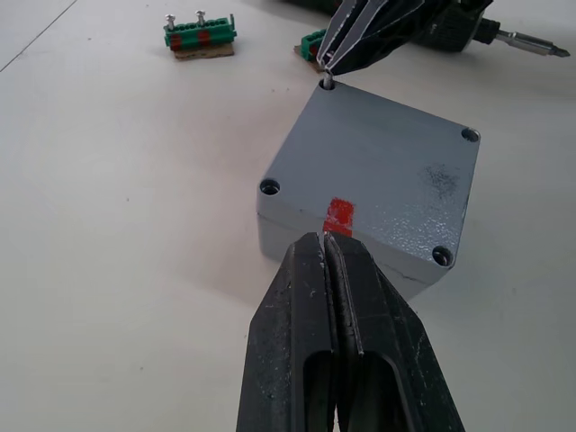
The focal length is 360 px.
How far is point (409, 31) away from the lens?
0.490 feet

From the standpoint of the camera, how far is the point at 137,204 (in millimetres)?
182

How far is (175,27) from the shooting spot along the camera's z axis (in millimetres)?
235

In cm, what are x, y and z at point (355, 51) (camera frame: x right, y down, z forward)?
(2.8, -6.9, 14.9)

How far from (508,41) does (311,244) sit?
0.858 feet

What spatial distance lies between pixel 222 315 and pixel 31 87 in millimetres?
192

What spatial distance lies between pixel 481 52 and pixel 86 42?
11.20 inches

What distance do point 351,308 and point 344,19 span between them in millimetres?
134

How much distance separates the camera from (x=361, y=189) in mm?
132

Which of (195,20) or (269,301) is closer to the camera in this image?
(269,301)

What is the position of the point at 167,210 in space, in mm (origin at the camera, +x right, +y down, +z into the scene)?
(-63, -2, 183)

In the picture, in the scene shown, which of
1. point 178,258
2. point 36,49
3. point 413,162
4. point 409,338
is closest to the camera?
point 409,338

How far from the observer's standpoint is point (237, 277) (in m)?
0.167

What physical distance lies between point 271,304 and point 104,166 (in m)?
0.163

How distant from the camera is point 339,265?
7.6cm

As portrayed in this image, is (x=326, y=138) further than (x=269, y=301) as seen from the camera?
Yes

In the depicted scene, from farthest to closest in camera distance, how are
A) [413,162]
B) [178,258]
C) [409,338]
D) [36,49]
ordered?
[36,49], [178,258], [413,162], [409,338]

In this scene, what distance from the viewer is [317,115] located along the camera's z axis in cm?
14.8

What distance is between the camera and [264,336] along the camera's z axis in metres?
0.063

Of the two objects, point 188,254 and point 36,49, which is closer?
point 188,254

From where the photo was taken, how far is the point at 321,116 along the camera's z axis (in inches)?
5.85

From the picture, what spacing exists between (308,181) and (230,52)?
6.33 inches

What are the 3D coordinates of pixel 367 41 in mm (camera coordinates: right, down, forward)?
(32, -72, 146)
